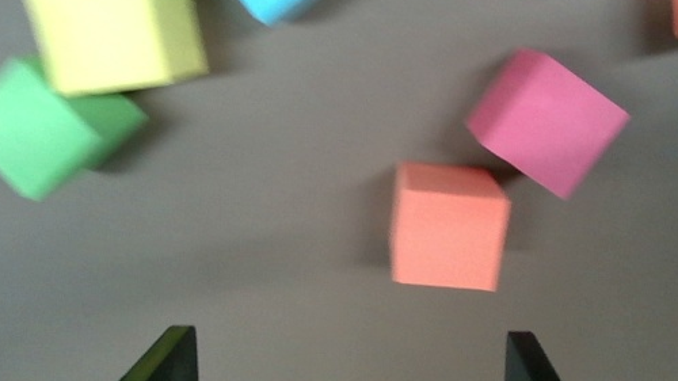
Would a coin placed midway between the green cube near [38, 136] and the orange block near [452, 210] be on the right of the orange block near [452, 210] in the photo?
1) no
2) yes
1)
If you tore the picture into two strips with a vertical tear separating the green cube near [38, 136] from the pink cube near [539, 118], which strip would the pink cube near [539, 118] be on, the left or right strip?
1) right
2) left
1)
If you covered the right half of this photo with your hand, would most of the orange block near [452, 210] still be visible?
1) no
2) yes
1)
